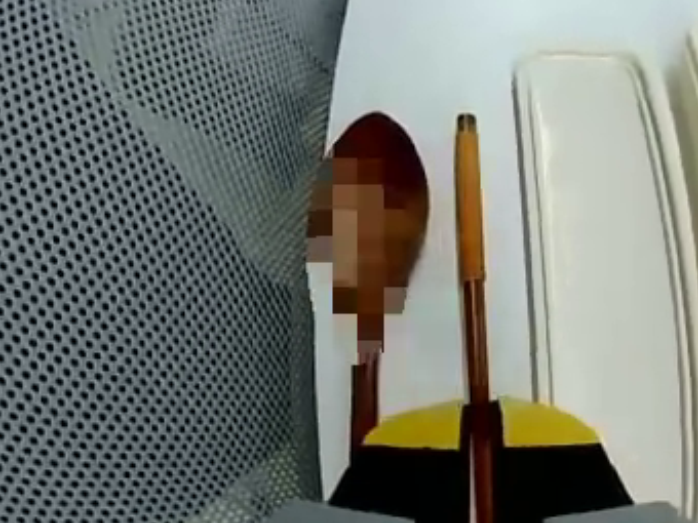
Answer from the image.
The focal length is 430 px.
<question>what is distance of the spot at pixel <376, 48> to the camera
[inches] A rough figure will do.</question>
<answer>The estimated depth of the spot at pixel <376, 48> from the camera is 7 in.</answer>
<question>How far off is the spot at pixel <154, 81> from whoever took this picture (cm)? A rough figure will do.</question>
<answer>The spot at pixel <154, 81> appears at a camera distance of 13 cm.</answer>
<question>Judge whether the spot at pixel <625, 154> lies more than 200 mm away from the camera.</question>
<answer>No.</answer>
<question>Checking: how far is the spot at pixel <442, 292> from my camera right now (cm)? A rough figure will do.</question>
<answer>In camera coordinates, the spot at pixel <442, 292> has a depth of 15 cm.</answer>
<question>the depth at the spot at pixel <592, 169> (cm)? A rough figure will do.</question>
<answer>Looking through the camera, the spot at pixel <592, 169> is about 14 cm away.</answer>
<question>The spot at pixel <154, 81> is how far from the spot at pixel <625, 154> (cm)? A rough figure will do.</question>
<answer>In the real scene, the spot at pixel <625, 154> and the spot at pixel <154, 81> are separated by 17 cm, point to point.</answer>
